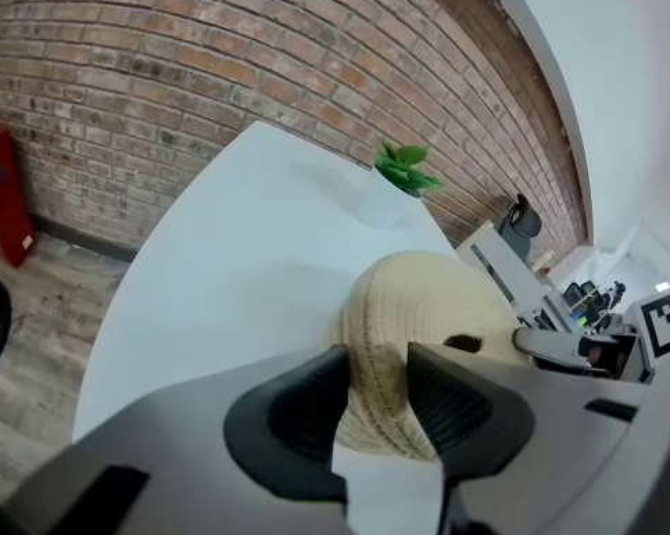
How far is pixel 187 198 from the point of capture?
0.24m

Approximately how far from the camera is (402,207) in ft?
1.14

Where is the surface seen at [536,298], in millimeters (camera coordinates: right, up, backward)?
(653, -127, -503)

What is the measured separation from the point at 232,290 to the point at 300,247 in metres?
0.11

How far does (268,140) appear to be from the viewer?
1.429 ft

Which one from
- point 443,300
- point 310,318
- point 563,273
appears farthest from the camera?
point 563,273

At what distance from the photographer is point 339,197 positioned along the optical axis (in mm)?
416

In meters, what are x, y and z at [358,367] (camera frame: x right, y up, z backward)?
(0.011, -0.053, -0.105)

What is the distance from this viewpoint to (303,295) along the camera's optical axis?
0.23 metres

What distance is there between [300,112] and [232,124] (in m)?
0.20

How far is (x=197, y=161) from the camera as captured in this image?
559mm

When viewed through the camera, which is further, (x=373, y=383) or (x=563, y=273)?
(x=563, y=273)

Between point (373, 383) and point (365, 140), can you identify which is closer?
point (373, 383)

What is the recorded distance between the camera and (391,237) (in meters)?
0.42

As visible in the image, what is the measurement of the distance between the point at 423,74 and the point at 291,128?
0.42 meters

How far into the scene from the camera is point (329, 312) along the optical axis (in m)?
0.24

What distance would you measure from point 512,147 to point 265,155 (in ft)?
3.11

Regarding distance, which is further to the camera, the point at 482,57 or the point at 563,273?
the point at 563,273

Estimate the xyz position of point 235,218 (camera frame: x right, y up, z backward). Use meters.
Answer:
(-0.128, 0.060, -0.257)

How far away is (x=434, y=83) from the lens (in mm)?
433

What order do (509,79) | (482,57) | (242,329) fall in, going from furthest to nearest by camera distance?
(509,79) → (482,57) → (242,329)

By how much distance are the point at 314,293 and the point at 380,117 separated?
0.57 metres

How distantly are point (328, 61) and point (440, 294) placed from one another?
0.61 meters
